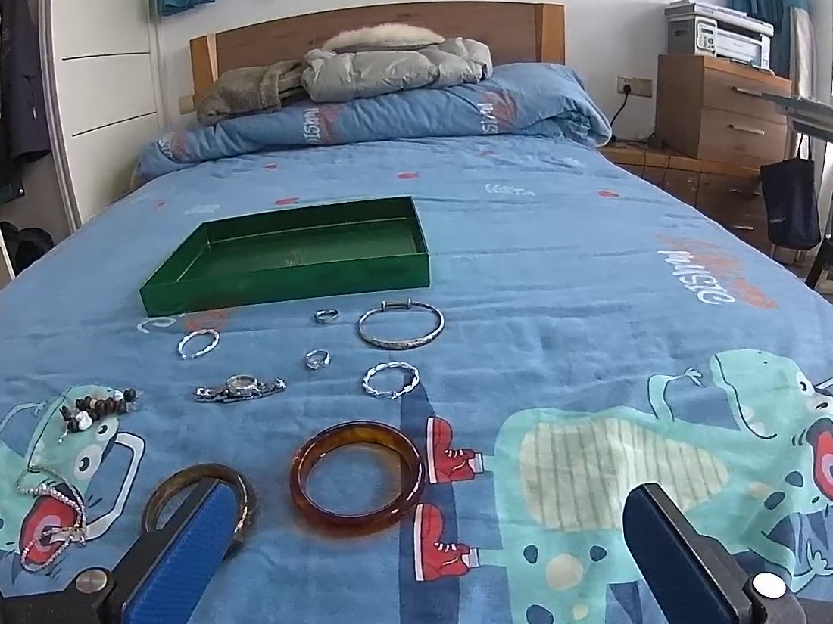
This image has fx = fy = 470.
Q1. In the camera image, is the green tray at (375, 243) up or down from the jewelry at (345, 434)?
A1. up

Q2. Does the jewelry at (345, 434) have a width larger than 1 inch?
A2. yes

